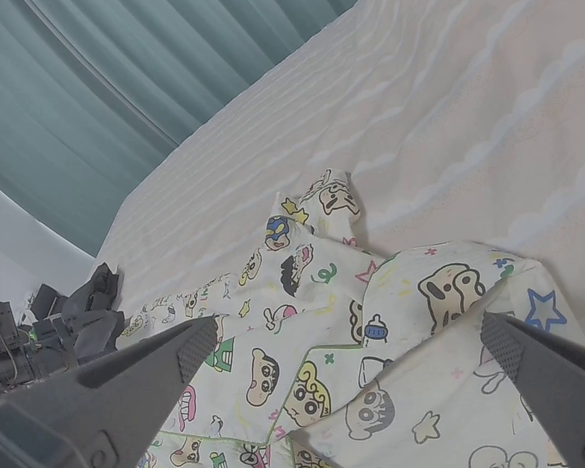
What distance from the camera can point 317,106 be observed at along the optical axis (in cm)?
49.9

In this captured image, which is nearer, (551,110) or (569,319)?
(569,319)

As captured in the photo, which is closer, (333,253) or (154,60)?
(333,253)

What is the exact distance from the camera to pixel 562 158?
0.128 m

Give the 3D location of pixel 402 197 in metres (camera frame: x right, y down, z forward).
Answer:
(0.102, -0.032, 0.249)

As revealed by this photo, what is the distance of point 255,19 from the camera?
109.8 centimetres

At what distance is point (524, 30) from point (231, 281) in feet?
1.389

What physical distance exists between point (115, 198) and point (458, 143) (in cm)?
220.6

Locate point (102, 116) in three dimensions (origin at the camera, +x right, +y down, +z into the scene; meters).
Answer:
(-1.145, -0.629, 1.434)

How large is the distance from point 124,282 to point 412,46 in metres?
0.843

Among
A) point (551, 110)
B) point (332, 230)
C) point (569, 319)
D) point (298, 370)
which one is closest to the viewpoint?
point (569, 319)

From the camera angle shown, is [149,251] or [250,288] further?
[149,251]

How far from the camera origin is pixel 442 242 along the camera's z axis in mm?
201

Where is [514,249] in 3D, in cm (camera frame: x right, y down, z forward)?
(14.4, 1.6, 15.4)

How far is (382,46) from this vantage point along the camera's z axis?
0.420 meters

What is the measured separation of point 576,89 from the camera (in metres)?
0.116

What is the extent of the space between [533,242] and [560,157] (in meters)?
0.060

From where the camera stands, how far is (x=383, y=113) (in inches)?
13.09

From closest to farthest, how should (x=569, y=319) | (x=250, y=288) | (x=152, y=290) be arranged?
(x=569, y=319), (x=250, y=288), (x=152, y=290)

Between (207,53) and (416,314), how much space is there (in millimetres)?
1494

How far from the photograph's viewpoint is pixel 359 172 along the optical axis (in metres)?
0.307

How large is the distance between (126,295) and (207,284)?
0.381m

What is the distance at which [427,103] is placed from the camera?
0.849 feet
